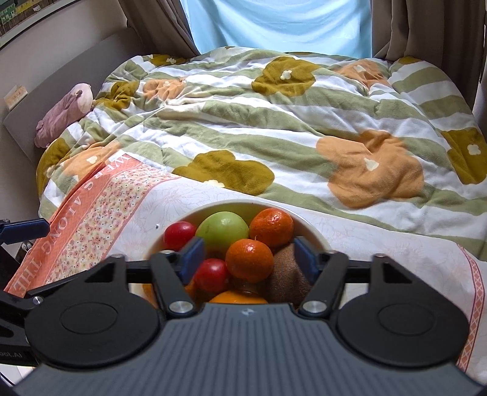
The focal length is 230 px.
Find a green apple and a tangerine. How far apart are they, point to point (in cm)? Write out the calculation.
Green apple: pixel (222, 230), depth ≈ 19.6 cm
Tangerine: pixel (250, 260), depth ≈ 16.4 cm
Gap across the image ≈ 2.9 cm
Depth gap = 19.6 - 16.4 = 3.2 cm
Straight-line distance = sqrt(gap across the image^2 + depth gap^2) = sqrt(2.9^2 + 3.2^2) = 4.3 cm
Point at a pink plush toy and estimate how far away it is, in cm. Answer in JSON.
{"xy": [64, 116], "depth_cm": 81.2}
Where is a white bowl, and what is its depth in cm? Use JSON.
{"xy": [317, 236], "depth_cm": 19.2}
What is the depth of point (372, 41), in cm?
81.3
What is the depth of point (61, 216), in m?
0.32
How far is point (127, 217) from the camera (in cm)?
30.1
